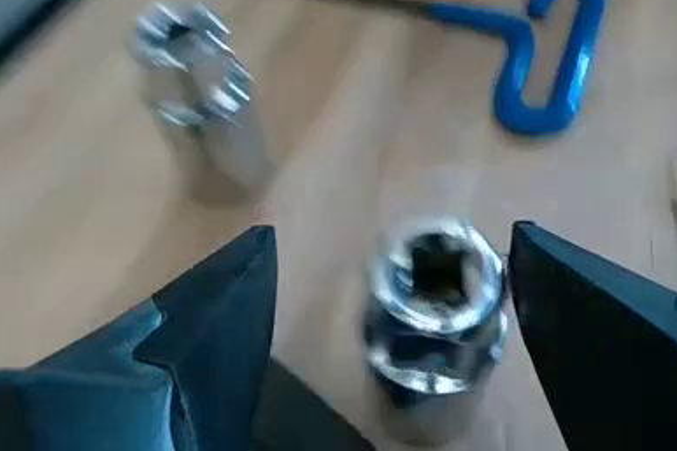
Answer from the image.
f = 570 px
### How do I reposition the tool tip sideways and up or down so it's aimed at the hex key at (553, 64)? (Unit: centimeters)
right: 6.3 and up: 1.4

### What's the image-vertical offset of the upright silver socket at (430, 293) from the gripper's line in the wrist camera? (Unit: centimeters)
down: 1.0

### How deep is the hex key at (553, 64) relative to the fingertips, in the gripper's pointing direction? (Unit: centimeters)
10.5

